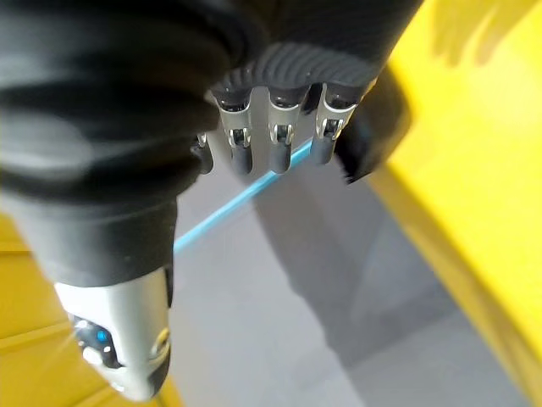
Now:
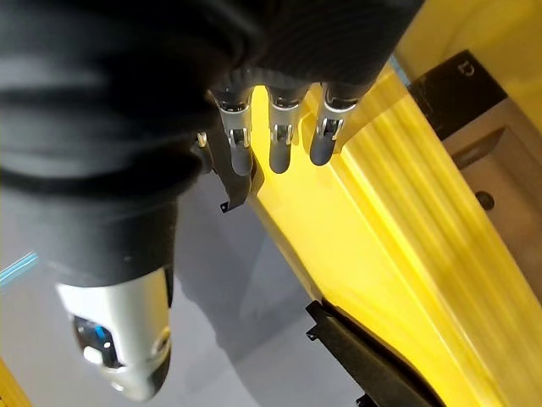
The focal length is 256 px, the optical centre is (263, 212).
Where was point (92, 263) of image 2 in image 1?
on the gripper
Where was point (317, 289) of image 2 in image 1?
[472, 278]
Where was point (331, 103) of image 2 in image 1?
on the gripper
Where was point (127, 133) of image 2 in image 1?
on the gripper
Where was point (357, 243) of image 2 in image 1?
out of view
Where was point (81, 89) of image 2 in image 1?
on the gripper
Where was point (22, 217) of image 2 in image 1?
on the gripper
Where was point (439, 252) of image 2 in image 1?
out of view
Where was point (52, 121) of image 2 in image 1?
on the gripper
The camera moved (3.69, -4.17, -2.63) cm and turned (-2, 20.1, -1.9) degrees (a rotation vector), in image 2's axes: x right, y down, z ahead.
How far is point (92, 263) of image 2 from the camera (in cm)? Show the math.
In image 1: it moves with the camera, so can't triangulate
Estimated depth ~ 5.9 cm
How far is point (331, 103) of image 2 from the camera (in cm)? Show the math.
In image 1: it moves with the camera, so can't triangulate
Estimated depth ~ 10.8 cm
